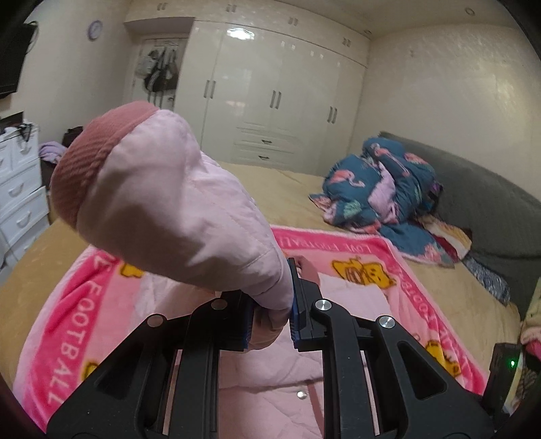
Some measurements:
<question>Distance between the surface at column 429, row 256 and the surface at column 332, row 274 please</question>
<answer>I'd say 59.7 cm.</answer>
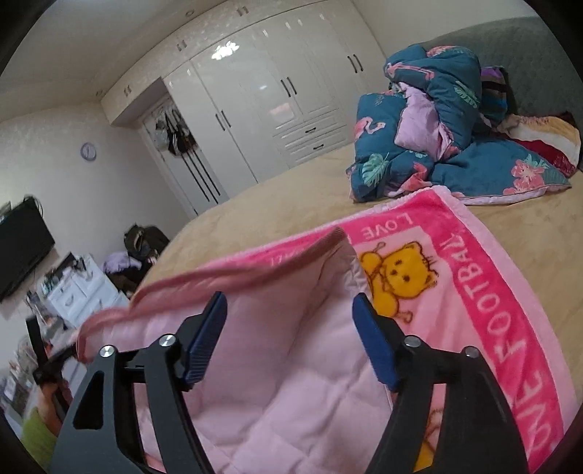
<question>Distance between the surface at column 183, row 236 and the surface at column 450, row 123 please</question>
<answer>I'd say 150.9 cm.</answer>
